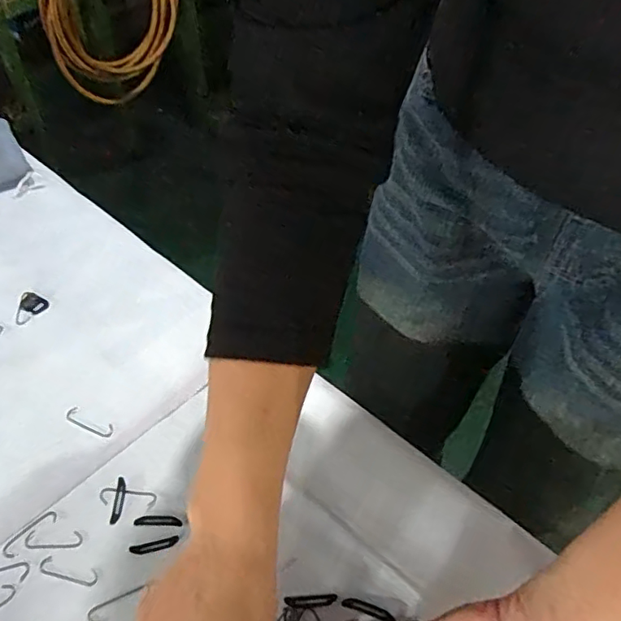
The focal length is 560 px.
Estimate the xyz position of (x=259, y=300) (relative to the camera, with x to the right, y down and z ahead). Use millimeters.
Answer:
(-32, -4, 325)

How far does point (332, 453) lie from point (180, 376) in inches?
5.45

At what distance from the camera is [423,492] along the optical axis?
41.3 centimetres

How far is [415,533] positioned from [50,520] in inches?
10.16

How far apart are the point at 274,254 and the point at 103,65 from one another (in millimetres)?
1372

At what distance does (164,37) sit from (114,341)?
1266 millimetres

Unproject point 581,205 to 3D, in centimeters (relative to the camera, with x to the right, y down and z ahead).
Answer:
(16.5, -6.3, 38.1)

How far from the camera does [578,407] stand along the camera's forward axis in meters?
0.455

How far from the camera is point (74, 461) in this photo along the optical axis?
0.407 metres

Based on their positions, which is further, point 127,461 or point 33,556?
point 127,461

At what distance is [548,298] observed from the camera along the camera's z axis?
0.479 m

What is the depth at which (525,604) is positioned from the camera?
0.280 meters

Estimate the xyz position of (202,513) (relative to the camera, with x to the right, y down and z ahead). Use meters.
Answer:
(-0.056, 0.104, 0.276)

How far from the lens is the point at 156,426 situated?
0.430 metres

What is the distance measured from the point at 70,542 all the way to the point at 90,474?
0.051 meters

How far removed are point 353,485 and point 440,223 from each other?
8.28 inches

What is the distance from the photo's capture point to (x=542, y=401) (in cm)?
49.8

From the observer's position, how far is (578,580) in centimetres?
27.2

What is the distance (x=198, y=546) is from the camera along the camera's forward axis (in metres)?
0.271
